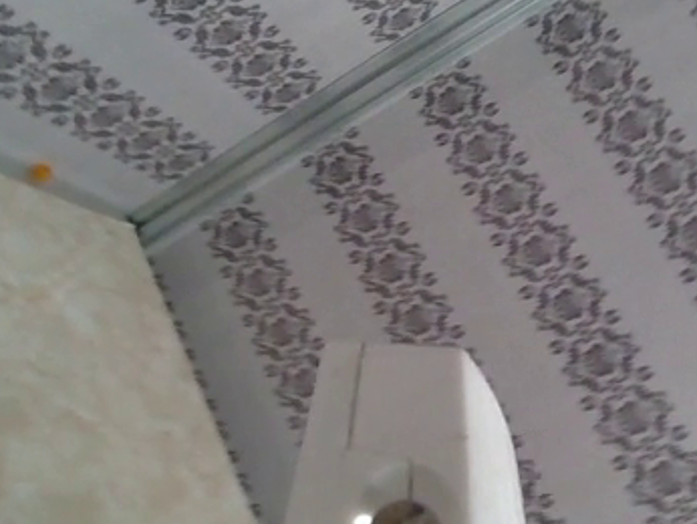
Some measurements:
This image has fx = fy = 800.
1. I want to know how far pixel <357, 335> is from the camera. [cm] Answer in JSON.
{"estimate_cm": 79.5}
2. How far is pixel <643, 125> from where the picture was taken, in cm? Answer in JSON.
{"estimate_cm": 73.4}
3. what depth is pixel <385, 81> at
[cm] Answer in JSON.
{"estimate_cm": 82.0}
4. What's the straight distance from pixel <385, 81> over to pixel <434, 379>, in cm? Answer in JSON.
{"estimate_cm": 77.6}
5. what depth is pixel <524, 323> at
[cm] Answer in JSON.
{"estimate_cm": 73.6}
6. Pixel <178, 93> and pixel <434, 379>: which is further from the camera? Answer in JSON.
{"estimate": "pixel <178, 93>"}
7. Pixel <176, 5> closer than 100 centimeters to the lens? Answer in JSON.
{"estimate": true}
